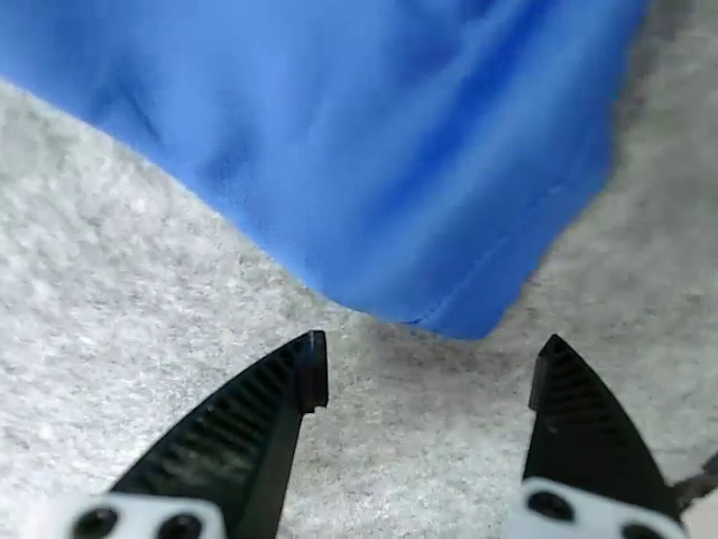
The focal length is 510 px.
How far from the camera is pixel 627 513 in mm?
72

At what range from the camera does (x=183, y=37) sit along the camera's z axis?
0.110 metres

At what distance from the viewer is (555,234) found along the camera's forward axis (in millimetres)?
127

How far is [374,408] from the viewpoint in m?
0.162

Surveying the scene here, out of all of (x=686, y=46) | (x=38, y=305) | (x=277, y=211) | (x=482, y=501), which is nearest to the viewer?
(x=686, y=46)

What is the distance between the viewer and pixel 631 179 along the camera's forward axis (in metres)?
0.118

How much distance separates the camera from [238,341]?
15.4cm

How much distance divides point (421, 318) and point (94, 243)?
0.091 metres

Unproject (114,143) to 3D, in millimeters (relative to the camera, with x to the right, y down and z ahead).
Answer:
(-56, -29, 124)

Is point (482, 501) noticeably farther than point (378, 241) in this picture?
Yes

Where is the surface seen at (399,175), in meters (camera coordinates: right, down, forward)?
(0.013, -0.021, 0.122)

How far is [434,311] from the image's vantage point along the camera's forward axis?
13.7 cm

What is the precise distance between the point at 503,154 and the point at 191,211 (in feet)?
0.255

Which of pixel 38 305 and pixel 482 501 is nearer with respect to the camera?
pixel 38 305

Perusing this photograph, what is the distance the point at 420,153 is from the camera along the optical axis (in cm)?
11.8

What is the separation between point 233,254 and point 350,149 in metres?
0.044

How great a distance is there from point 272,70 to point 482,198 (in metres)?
0.055

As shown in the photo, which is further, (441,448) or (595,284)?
(441,448)

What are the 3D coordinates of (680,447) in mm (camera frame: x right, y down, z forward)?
(108, 59, 165)

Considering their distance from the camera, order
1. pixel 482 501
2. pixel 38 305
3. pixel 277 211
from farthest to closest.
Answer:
1. pixel 482 501
2. pixel 38 305
3. pixel 277 211

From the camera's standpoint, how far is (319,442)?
6.83 inches

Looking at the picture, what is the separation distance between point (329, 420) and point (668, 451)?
111mm

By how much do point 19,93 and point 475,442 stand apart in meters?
0.161
